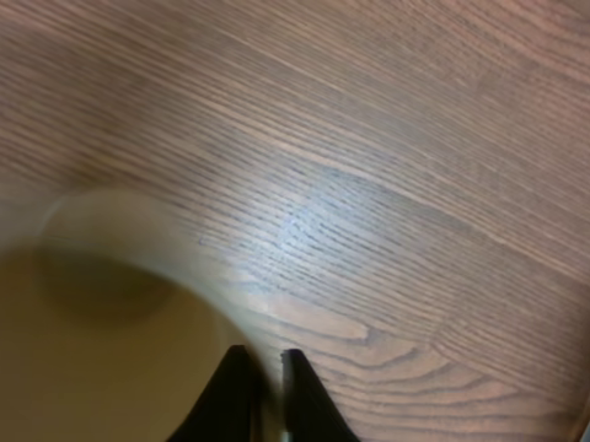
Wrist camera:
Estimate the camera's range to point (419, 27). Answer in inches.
10.2
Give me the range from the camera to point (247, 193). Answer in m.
0.239
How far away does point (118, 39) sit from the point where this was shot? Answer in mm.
214
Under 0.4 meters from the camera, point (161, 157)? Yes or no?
yes
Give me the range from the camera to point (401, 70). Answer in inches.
10.2
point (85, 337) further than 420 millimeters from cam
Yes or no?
no
